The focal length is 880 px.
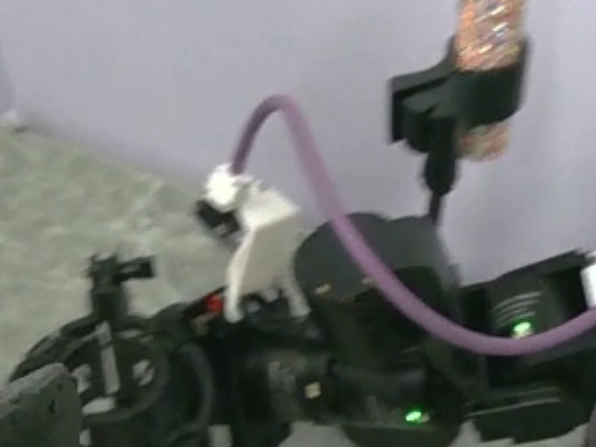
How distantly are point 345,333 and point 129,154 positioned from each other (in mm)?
626

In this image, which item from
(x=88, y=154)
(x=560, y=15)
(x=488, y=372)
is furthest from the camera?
(x=88, y=154)

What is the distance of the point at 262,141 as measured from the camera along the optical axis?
2.947 ft

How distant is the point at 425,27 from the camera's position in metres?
0.75

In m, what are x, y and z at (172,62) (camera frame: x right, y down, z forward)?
(-0.120, -0.156, 0.889)

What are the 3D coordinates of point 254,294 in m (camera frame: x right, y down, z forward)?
(-0.023, 0.040, 0.494)

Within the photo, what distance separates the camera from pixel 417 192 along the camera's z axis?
85.5 cm

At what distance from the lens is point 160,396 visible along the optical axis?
43.0cm

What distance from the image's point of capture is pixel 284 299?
1.663 ft

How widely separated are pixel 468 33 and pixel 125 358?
26.9cm

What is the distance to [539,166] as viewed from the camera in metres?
0.78

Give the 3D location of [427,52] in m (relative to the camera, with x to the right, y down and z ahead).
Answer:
(0.113, -0.146, 0.760)

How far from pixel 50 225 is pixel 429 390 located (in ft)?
1.81

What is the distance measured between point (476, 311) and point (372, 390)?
0.225 feet

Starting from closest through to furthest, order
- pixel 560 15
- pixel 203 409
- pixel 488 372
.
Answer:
pixel 488 372
pixel 203 409
pixel 560 15

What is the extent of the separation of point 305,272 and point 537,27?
39.2cm

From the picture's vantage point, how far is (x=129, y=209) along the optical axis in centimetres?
90.8

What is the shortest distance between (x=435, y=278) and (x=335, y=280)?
1.80 inches

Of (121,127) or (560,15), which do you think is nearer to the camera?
(560,15)

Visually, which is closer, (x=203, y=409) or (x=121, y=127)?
(x=203, y=409)

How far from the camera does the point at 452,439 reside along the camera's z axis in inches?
27.68

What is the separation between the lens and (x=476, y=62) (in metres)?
0.52
